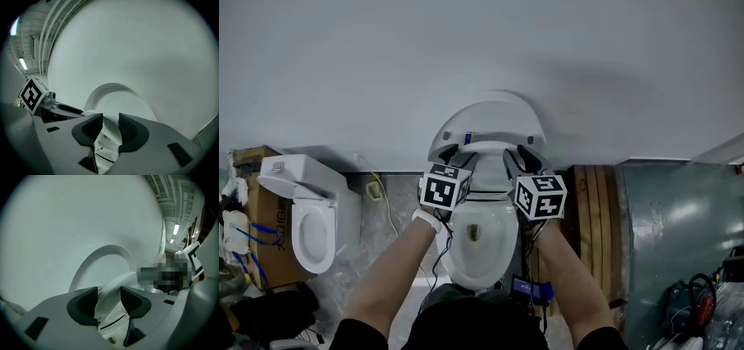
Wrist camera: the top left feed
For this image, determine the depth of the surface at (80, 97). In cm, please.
37.4 centimeters
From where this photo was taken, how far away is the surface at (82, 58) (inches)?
12.9 inches
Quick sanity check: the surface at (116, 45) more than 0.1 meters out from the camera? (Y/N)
Y
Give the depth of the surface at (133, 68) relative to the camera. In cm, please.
20.5 centimeters
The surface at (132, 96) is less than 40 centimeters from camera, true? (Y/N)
Y
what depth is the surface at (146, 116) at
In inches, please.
6.0 inches
